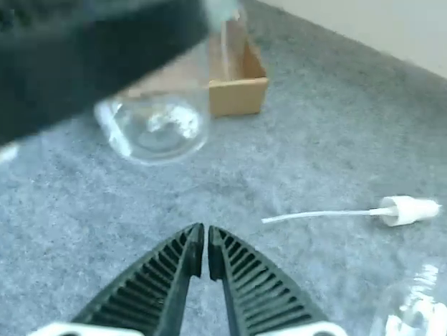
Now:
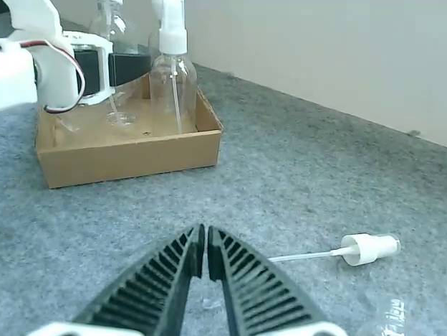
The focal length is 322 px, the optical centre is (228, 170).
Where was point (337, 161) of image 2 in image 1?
[385, 112]
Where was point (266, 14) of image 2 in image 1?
out of view
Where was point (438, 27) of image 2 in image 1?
out of view
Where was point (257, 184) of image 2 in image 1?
[301, 135]
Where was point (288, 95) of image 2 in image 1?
[341, 34]
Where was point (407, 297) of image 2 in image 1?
[439, 260]
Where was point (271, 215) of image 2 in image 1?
[311, 167]
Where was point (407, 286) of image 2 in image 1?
[442, 248]
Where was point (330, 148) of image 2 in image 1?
[381, 99]
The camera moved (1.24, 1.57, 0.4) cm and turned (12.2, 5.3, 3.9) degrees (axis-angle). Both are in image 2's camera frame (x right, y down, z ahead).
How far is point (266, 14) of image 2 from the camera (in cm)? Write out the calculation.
Same point in image 1: out of view, so can't triangulate
Depth by eye ≈ 42.7 cm
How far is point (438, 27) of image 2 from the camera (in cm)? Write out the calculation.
Same point in image 1: out of view, so can't triangulate
Depth by eye ≈ 34.5 cm
